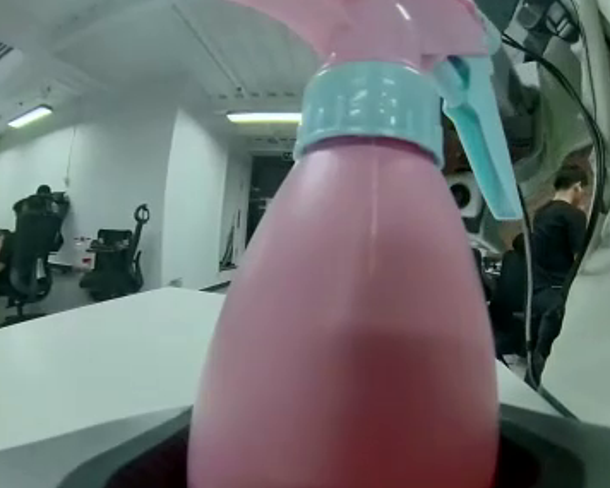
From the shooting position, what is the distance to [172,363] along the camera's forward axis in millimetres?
302

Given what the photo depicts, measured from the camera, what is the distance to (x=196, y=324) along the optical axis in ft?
1.552

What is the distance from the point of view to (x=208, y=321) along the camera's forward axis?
0.502 meters

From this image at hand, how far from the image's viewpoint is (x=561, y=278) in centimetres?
78.7

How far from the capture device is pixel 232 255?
14.448ft

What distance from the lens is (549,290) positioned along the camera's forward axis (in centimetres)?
81.0

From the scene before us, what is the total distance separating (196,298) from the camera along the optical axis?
2.262 ft

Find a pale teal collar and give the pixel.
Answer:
(367, 119)

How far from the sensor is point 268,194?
460.5cm
